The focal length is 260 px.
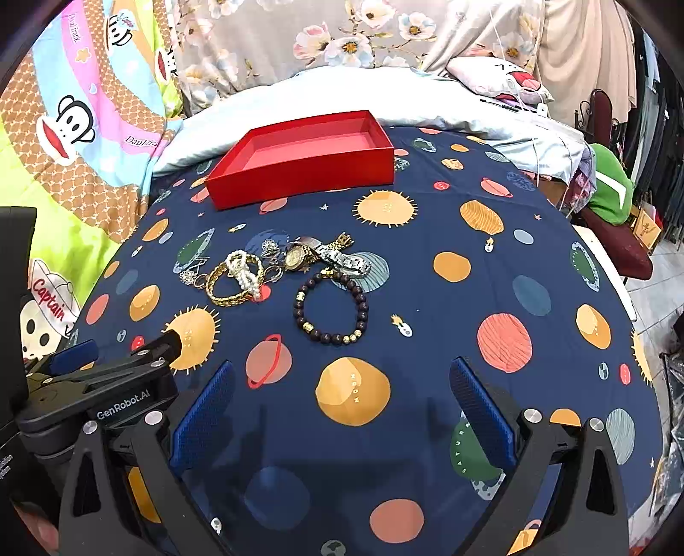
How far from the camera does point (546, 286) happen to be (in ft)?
0.62

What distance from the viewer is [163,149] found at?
20.50 inches

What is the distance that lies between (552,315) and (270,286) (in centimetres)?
24.5

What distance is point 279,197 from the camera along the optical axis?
1.038 feet

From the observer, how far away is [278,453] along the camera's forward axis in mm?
136

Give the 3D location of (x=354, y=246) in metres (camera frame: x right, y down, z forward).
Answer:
(0.010, -0.039, 0.246)

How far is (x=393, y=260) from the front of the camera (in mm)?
228

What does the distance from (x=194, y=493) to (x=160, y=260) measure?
0.27 m

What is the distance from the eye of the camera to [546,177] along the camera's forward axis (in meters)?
0.44

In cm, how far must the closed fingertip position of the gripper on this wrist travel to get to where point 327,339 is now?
5.3

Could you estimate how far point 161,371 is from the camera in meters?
0.09

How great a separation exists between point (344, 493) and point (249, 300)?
167mm

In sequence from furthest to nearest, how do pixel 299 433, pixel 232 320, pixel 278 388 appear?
1. pixel 232 320
2. pixel 278 388
3. pixel 299 433

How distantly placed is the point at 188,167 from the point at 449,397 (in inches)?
25.01

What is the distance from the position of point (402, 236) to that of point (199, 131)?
0.68 meters

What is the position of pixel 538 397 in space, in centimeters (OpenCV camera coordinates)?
(13.4, 7.5, 13.4)

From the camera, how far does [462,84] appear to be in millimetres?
809

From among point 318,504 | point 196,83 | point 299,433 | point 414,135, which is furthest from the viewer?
point 196,83

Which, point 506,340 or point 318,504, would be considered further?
point 506,340

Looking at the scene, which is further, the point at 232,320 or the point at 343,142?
the point at 343,142

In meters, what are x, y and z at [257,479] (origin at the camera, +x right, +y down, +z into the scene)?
(-0.053, 0.116, 0.124)

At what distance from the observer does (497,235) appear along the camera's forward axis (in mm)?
237

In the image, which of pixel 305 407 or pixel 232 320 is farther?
pixel 232 320

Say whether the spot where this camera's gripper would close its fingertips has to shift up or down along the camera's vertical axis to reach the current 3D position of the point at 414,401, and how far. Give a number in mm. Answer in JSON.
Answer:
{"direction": "down", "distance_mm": 34}

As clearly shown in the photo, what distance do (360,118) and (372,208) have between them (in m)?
0.29

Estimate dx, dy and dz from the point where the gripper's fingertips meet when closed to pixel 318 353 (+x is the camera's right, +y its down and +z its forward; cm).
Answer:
(-1.8, 0.9, 5.1)

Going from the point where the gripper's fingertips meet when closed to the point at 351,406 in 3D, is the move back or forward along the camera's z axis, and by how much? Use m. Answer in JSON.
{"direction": "forward", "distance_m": 0.023}
